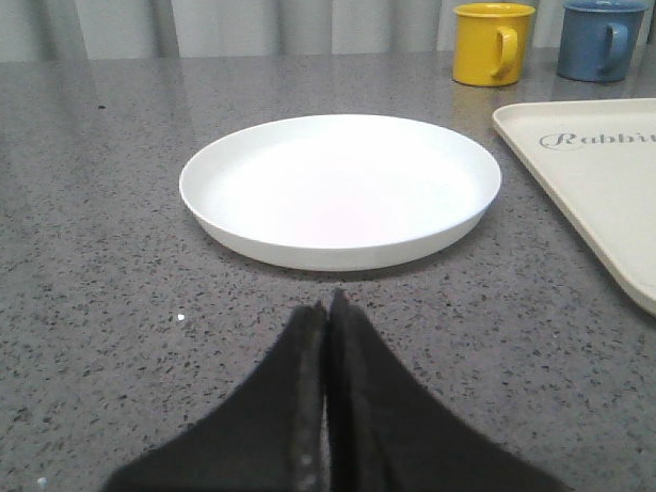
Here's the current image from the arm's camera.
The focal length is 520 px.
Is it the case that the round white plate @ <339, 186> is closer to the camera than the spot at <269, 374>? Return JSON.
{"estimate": false}
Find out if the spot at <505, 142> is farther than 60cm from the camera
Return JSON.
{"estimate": false}
